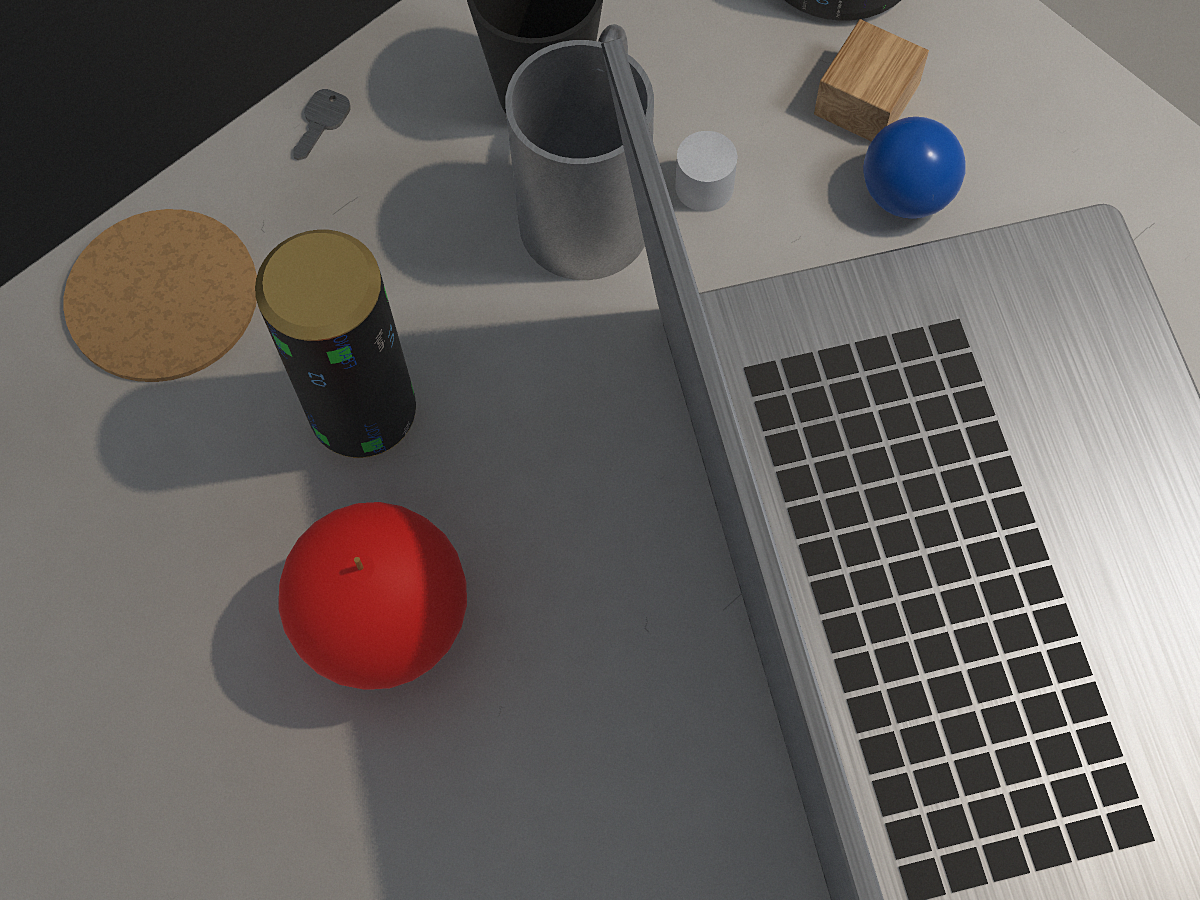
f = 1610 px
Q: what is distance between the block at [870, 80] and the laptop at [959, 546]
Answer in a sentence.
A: The estimated distance from the laptop at [959, 546] to the block at [870, 80] is 25.2 centimetres.
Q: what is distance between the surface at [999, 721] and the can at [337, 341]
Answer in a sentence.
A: The estimated distance from the can at [337, 341] to the surface at [999, 721] is 33.6 centimetres.
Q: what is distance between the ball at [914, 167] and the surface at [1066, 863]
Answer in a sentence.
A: The estimated distance from the surface at [1066, 863] to the ball at [914, 167] is 33.6 centimetres.
